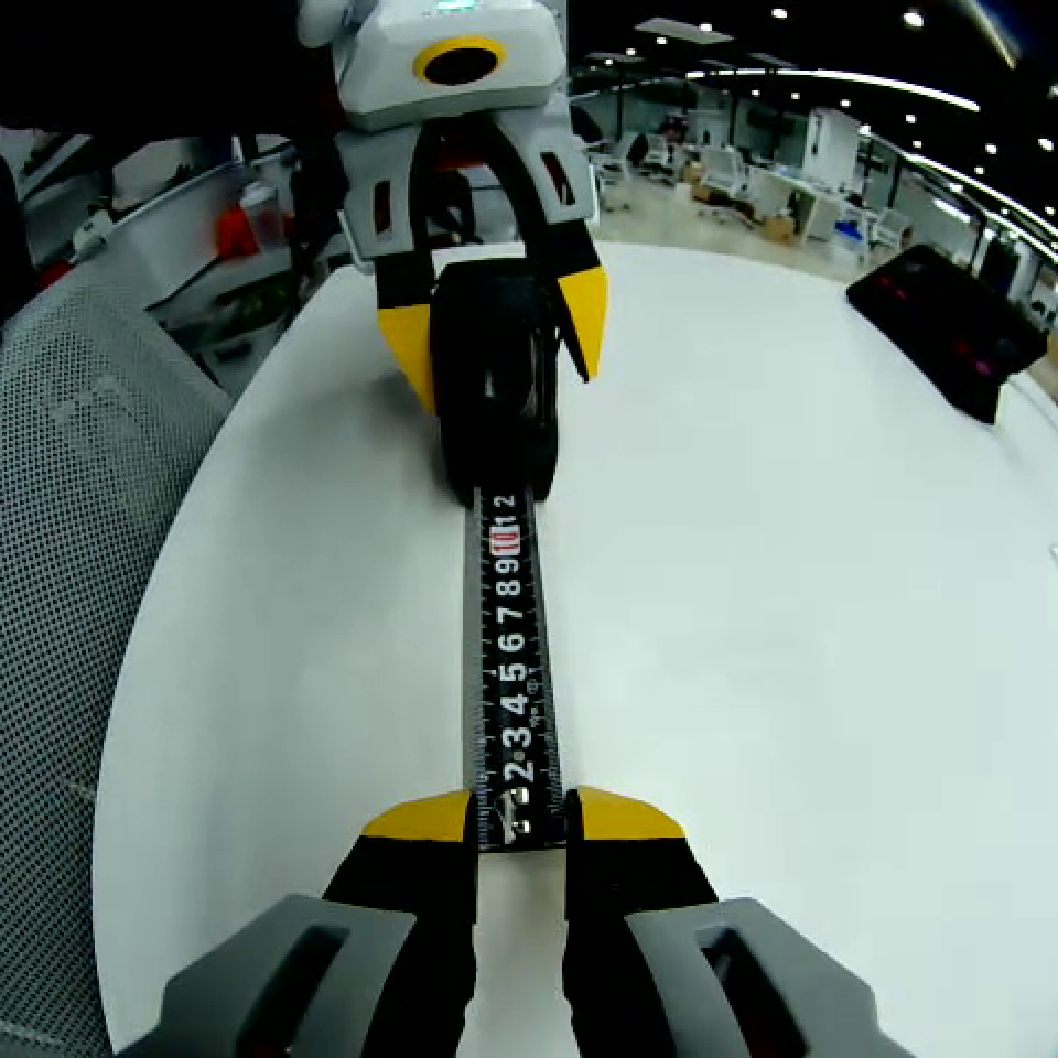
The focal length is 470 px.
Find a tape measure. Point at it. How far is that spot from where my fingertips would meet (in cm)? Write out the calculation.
Where the fingertips would meet: pixel (536, 772), depth ≈ 12.5 cm
Tape measure: pixel (514, 721), depth ≈ 12.6 cm
Forward = object depth - fingertip depth = 12.6 - 12.5 = 0.1 cm
Right of the fingertips ≈ -0.6 cm
Down from the fingertips ≈ -1.6 cm
Total distance = sqrt(forward^2 + right^2 + down^2) = sqrt(0.1^2 + (-0.6)^2 + (-1.6)^2) = 1.7 cm
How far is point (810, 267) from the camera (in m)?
2.277
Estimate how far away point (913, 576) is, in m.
0.166
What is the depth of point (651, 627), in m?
0.158
